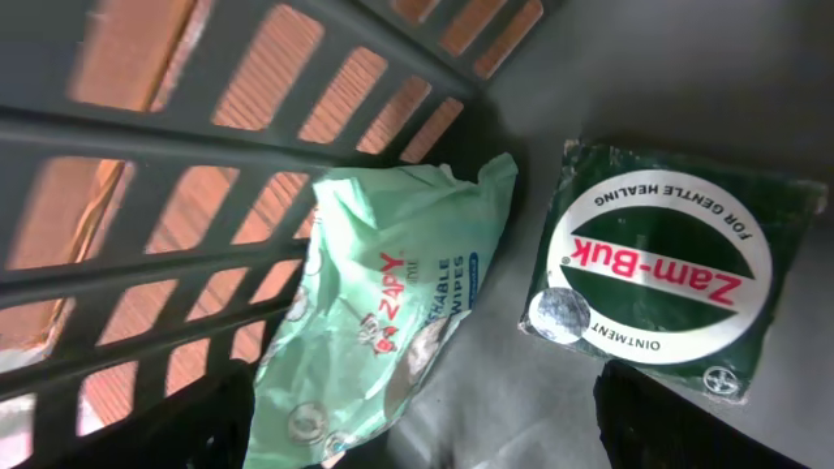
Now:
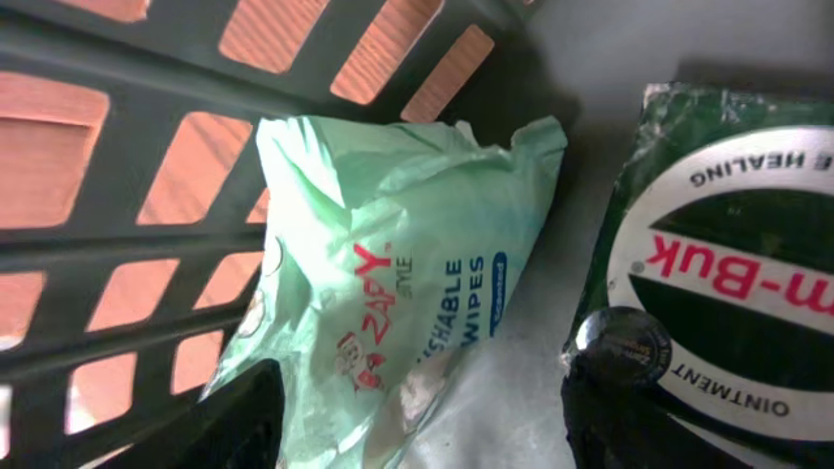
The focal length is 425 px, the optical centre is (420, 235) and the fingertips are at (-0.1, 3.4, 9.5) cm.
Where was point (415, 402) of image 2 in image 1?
[418, 361]
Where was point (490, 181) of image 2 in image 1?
[466, 205]
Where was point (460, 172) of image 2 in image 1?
[446, 200]
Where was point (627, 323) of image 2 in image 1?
[561, 298]
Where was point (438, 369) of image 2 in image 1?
[434, 335]
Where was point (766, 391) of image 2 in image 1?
[647, 335]
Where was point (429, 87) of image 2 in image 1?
[418, 137]
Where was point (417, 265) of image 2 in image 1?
[421, 263]
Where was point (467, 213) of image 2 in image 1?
[451, 227]
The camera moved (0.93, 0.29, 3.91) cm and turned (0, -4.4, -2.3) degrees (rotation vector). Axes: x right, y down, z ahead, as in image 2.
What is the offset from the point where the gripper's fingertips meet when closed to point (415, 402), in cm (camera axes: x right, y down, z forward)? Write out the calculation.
Match in image 1: (418, 361)
Lens distortion: small
Without the rotation = (418, 361) rotated by (0, 4.4, 2.3) degrees = (446, 362)
Parallax in y = 362 - 402 = -40 px
Pixels from centre = 362 - 235 = 127 px
Depth = (focal length * move down - pixels from centre * move ahead) / parallax = (425 * 0.29 - 127 * 3.91) / (-40) = (123.25 - 496.57) / (-40) = -373.32 / (-40) = 9.3 cm
Right of the camera = (x - centre x) * depth / focal length = (415 - 420) * 9.3 / 425 = -0.1 cm
Down from the camera = (y - centre y) * depth / focal length = (402 - 235) * 9.3 / 425 = 3.7 cm
Offset = (right, down, depth) - fingertips = (-0.1, 3.7, 9.3) - (-0.1, 3.4, 9.5) = (0.0, 0.3, -0.2) cm
Would closing now pinch that exact spot? yes
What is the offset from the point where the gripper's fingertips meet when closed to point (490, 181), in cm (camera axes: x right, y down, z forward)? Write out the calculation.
Match in image 1: (466, 205)
Lens distortion: small
Without the rotation = (466, 205) rotated by (0, 4.4, 2.3) degrees = (501, 207)
Parallax in y = 207 - 181 = 26 px
Pixels from centre = 207 - 235 = -28 px
Depth = (focal length * move down - pixels from centre * move ahead) / parallax = (425 * 0.29 - (-28) * 3.91) / 26 = (123.25 - (-109.48)) / 26 = 232.73 / 26 = 9.0 cm
Right of the camera = (x - centre x) * depth / focal length = (490 - 420) * 9.0 / 425 = 1.5 cm
Down from the camera = (y - centre y) * depth / focal length = (181 - 235) * 9.0 / 425 = -1.1 cm
Offset = (right, down, depth) - fingertips = (1.5, -1.1, 9.0) - (-0.1, 3.4, 9.5) = (1.6, -4.5, -0.5) cm
Would closing now pinch that exact spot? no
